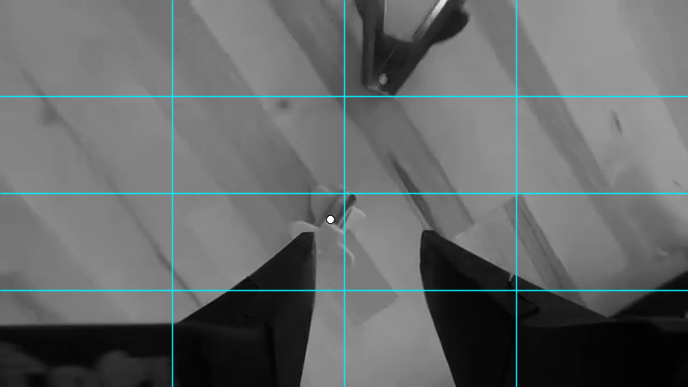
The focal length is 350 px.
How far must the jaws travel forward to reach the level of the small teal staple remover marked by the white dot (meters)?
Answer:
0.074 metres
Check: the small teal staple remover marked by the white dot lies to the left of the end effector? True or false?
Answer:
true
